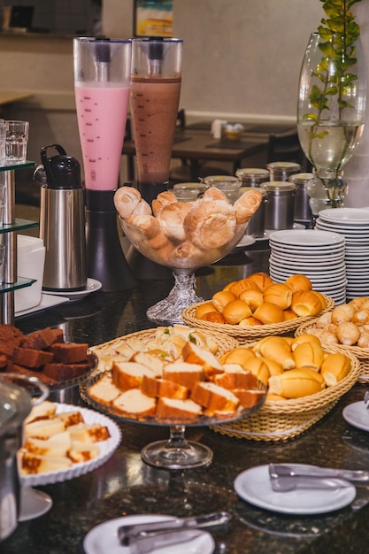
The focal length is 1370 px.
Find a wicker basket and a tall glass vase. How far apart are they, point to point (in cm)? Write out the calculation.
Wicker basket: pixel (249, 330), depth ≈ 268.3 cm
Tall glass vase: pixel (331, 107), depth ≈ 332.9 cm
Gap in the image plane ≈ 56.5 cm
Depth gap = 332.9 - 268.3 = 64.6 cm
Total distance = √(gap in the image plane² + depth gap²) = √(56.5² + 64.6²) = 85.8 cm
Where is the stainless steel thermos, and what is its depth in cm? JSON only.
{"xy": [62, 220], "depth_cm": 302.6}
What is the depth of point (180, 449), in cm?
234.3
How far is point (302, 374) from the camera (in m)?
2.430
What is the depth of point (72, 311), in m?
3.028
